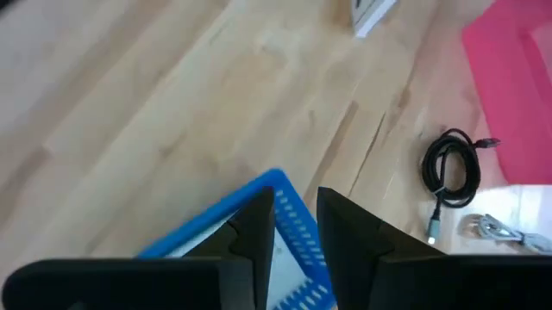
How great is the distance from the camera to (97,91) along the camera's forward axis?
25.6 centimetres

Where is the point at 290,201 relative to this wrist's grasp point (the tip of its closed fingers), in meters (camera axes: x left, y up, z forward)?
(-0.002, -0.022, 0.123)

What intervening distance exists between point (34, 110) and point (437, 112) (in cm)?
44.1

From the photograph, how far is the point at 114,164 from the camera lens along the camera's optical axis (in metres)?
0.248

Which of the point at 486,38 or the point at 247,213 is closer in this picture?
the point at 247,213

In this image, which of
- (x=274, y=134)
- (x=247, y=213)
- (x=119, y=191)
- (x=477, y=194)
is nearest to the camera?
(x=247, y=213)

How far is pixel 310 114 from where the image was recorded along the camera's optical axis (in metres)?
0.313

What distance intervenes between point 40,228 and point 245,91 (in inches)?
8.46

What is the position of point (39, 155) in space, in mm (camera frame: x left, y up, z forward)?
(199, -3, 234)

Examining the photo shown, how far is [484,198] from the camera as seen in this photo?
1.175 feet

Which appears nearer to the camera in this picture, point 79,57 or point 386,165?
point 79,57

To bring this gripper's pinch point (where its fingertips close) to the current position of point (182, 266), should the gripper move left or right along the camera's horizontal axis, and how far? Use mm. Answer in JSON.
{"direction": "left", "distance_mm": 22}

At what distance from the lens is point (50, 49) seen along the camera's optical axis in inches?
9.94

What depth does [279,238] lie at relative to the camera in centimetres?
25.0

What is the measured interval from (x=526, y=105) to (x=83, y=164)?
48.7cm

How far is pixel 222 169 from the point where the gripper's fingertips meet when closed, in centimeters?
17.6

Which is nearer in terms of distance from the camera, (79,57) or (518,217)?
(79,57)

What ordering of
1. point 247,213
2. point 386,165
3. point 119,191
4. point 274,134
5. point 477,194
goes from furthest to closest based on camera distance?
point 477,194 → point 386,165 → point 274,134 → point 119,191 → point 247,213

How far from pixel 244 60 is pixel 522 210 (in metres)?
0.411

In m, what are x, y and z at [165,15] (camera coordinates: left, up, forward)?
(0.114, 0.143, 0.290)

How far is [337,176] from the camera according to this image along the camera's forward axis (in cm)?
30.6

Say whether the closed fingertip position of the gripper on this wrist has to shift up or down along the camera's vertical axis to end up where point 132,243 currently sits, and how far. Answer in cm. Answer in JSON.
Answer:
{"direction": "down", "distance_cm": 6.0}

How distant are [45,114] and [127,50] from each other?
0.301 feet

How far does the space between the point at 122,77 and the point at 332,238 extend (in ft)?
0.857

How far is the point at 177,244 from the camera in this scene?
0.219m

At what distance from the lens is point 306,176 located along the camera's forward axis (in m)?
0.296

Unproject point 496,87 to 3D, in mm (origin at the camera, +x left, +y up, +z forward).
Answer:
(-297, 86, 371)
